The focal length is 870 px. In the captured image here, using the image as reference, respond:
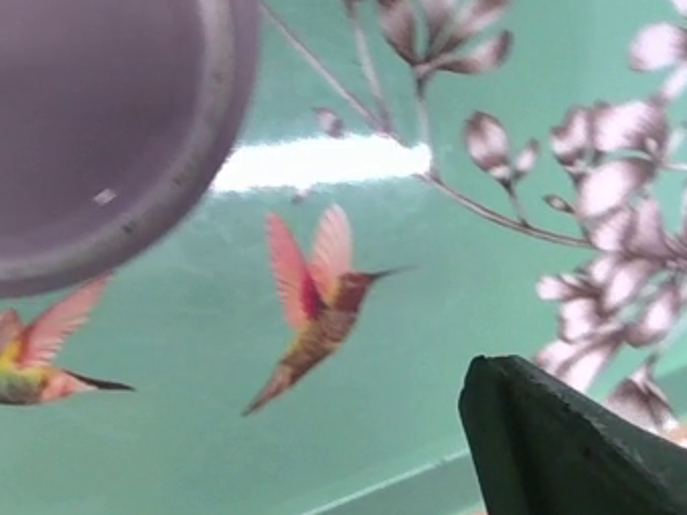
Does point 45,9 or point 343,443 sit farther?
point 343,443

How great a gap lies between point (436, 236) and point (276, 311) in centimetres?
5.5

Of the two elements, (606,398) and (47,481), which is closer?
(47,481)

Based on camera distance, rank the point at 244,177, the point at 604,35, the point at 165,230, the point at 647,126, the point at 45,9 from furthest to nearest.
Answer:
the point at 647,126
the point at 604,35
the point at 244,177
the point at 165,230
the point at 45,9

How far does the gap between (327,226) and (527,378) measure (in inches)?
4.88

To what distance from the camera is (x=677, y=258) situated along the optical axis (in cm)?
31.8

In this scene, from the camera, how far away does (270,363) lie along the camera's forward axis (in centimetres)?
26.9

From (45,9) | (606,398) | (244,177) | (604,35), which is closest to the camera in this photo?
(45,9)

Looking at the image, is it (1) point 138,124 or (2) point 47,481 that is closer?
(1) point 138,124

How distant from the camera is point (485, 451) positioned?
150 mm

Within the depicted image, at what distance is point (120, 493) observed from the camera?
0.270 m

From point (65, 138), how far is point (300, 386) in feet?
0.534

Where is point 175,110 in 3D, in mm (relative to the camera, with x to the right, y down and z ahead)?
(-26, -23, 133)

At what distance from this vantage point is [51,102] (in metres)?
0.125

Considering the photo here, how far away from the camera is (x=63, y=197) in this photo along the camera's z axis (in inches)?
5.20

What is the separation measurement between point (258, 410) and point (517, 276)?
9.6cm

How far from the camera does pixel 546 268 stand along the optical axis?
296 mm

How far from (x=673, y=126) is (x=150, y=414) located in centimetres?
19.1

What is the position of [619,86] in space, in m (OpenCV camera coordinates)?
(0.085, -0.053, 0.274)

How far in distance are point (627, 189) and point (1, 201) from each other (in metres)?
0.221

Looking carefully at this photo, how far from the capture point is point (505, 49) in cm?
25.2

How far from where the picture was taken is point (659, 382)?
341 mm

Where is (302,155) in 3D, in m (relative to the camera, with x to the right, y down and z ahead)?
(-0.012, -0.029, 0.242)
